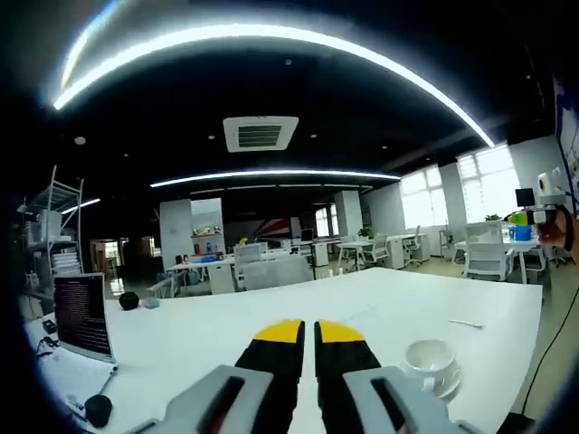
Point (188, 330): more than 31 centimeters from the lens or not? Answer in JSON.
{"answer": true}

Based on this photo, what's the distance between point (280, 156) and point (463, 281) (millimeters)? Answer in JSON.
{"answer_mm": 3462}

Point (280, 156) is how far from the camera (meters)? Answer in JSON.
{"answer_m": 3.40}

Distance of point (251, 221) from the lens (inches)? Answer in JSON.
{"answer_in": 207}

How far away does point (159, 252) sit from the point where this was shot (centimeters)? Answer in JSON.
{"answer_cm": 433}

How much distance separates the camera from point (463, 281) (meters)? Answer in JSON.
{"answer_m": 0.63}

